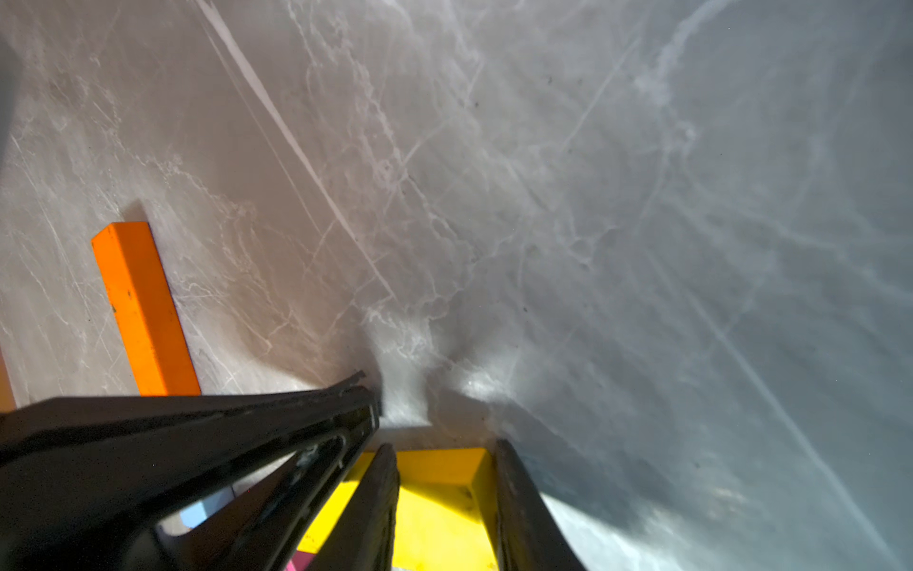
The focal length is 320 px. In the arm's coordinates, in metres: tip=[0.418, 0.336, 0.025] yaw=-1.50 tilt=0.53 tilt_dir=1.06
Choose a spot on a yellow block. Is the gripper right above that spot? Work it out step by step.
Yellow block: at (445, 494)
Going straight down, the gripper lands at: (448, 461)
Offset right in the image ≈ 0.002 m
Offset up in the image ≈ -0.004 m
Image right, in the arm's axes = (cos(yaw), sin(yaw)) = (cos(-1.50), sin(-1.50)) = (0.071, -0.997)
Image up, in the arm's axes = (-sin(yaw), cos(yaw)) = (0.997, 0.071)
Move = offset right · image right + offset up · image up = 0.002 · (0.071, -0.997) + (-0.004) · (0.997, 0.071) = (-0.004, -0.002) m
New position = tip + move = (0.418, 0.336) + (-0.004, -0.002) = (0.414, 0.334) m
Length of the move = √((-0.004)² + (-0.002)²) = 0.004 m
Lined up (within 0.02 m)? 0.004 < 0.02, so yes
